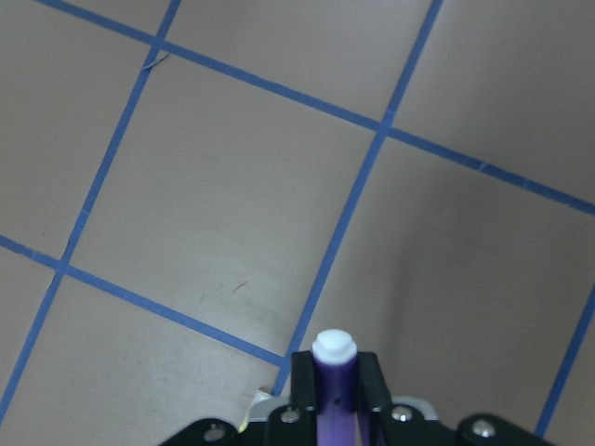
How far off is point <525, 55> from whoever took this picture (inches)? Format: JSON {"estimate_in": 16.1}
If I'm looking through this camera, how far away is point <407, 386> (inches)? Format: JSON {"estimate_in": 15.8}
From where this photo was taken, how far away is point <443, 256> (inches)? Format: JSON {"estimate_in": 16.0}
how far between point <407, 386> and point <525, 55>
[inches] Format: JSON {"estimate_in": 13.1}
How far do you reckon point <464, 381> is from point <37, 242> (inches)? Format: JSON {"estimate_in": 17.1}
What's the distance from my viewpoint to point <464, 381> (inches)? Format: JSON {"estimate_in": 15.7}
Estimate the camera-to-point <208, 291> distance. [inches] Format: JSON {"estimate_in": 16.4}
